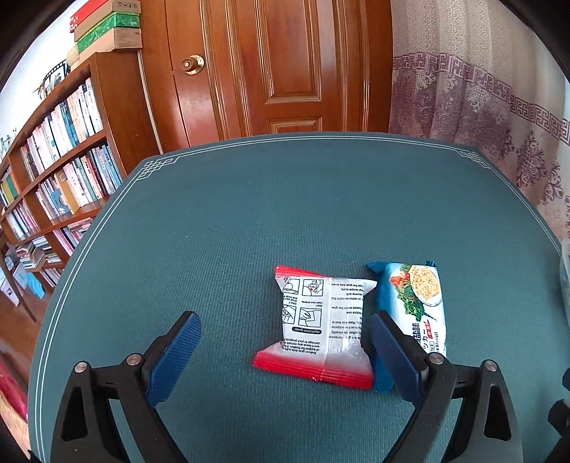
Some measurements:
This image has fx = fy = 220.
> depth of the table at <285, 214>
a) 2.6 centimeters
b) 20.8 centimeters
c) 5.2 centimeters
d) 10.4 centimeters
b
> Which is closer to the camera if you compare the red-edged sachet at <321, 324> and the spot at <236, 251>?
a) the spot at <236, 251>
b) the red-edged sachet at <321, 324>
b
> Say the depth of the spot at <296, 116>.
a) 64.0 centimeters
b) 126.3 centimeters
a
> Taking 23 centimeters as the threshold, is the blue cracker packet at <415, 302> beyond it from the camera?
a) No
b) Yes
a
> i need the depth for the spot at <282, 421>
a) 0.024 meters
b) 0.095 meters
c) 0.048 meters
b
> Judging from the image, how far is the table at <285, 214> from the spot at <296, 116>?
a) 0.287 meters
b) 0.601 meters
b
